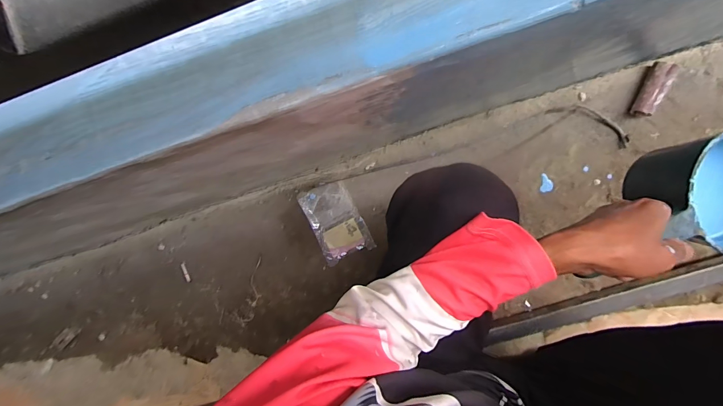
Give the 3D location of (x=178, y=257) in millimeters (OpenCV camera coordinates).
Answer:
(-432, 128, 814)

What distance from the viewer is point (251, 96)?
283mm

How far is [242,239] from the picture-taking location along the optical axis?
78.6cm

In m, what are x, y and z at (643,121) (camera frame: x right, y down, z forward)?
(0.570, -0.165, 0.697)

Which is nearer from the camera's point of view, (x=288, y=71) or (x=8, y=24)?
(x=8, y=24)

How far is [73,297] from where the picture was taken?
0.836 meters

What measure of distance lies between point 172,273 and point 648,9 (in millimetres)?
1098

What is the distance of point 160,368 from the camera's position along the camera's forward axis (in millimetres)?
820

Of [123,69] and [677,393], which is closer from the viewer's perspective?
[123,69]

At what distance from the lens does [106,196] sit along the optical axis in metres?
0.383

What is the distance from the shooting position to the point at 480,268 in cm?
33.5

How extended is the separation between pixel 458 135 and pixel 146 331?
33.57 inches

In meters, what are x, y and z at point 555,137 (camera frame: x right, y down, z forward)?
(0.402, -0.136, 0.713)

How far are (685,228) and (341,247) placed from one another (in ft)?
1.842

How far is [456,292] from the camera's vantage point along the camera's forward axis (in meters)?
0.341

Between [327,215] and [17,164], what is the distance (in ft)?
1.695

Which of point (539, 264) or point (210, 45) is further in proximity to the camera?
point (539, 264)

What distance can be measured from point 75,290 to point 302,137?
81.3 cm

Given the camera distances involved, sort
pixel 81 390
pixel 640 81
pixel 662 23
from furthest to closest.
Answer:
pixel 81 390, pixel 640 81, pixel 662 23

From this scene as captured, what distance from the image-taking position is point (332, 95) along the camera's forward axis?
281mm

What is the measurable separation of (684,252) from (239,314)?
2.529ft

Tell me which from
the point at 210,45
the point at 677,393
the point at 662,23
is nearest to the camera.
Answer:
the point at 210,45

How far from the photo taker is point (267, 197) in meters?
0.782
